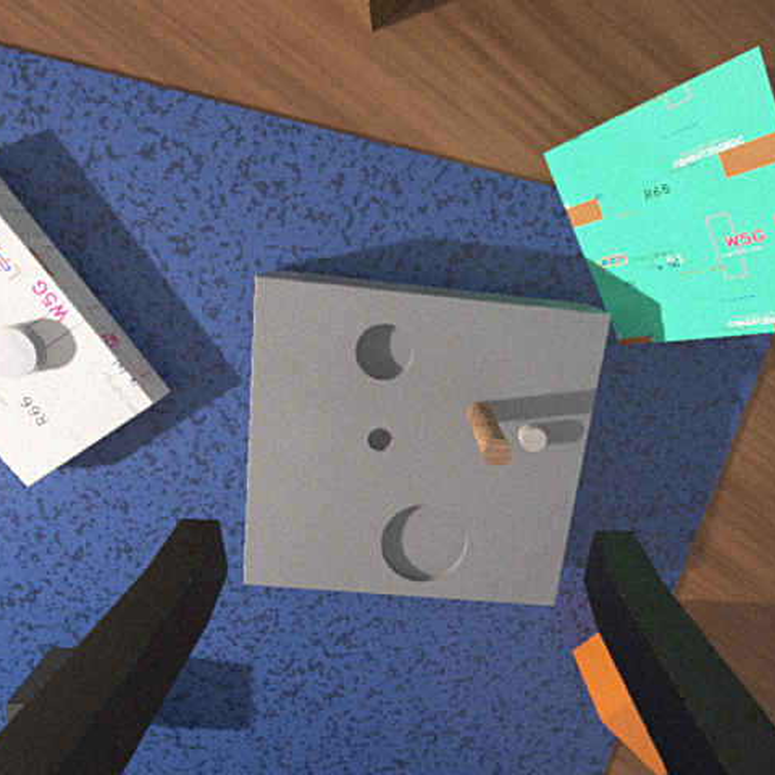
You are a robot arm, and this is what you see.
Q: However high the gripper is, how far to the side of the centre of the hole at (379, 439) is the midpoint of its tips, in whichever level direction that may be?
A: 1 centimeter
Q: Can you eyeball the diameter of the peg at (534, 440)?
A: 1 centimeter
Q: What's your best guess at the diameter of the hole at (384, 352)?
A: 2 centimeters
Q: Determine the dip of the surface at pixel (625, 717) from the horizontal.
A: 1 degree
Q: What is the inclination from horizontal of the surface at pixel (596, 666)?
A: 90 degrees
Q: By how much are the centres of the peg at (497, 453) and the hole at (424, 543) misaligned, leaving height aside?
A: 6 centimeters
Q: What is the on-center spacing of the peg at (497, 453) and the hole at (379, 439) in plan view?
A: 4 centimeters
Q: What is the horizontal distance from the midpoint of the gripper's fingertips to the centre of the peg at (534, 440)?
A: 5 centimeters
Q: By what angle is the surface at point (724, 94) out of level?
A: 58 degrees
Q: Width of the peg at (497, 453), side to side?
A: 1 centimeter
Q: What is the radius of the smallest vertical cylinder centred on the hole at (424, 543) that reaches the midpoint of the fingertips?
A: 5 centimeters
